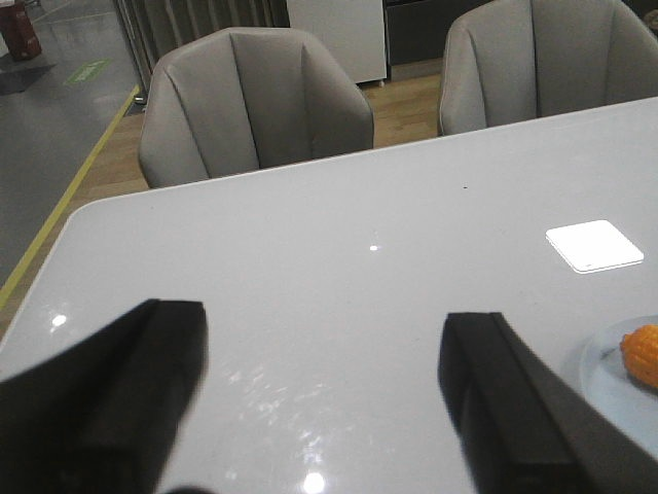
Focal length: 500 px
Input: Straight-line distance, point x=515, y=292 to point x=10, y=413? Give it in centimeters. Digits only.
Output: 54.3
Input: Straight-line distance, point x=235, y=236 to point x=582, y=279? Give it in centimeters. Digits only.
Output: 44.5
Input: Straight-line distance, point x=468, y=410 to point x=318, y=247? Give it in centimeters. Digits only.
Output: 58.1
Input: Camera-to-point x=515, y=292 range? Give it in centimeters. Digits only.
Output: 55.2
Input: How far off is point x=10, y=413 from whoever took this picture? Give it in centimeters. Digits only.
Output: 7.0
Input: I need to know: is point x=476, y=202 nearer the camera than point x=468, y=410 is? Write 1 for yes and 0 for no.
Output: 0
